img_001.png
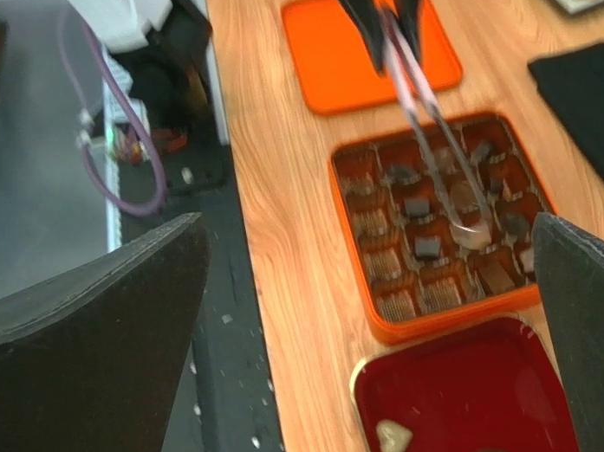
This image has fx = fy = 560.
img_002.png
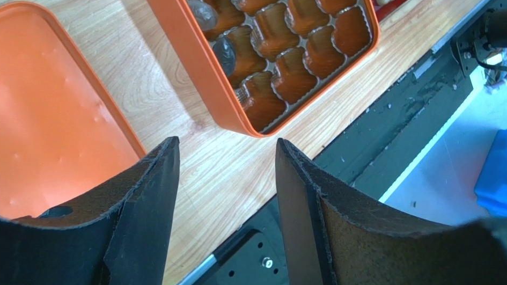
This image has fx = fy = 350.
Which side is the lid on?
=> left
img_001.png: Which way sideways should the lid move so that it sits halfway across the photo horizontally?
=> left
